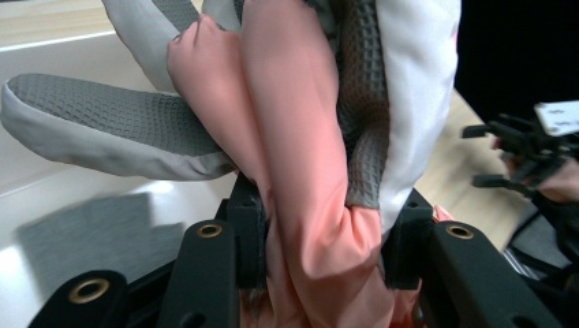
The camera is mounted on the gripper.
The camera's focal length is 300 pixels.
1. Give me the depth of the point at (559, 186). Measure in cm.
42.6 cm
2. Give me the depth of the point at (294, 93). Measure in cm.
7.3 cm
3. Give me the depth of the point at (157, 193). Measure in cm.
29.2 cm
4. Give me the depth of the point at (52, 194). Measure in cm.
25.4 cm
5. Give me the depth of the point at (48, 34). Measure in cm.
32.1 cm
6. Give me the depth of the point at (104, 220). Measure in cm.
26.2 cm
